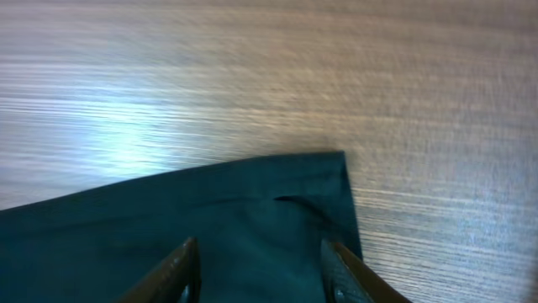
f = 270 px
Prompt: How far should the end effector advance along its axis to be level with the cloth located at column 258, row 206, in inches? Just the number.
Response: 2.8

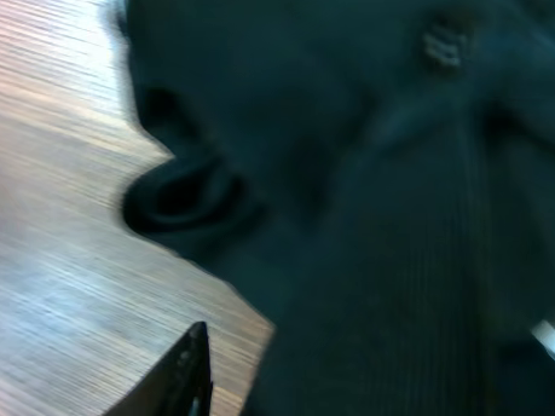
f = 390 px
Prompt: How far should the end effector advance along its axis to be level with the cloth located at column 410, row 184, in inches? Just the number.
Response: 1.1

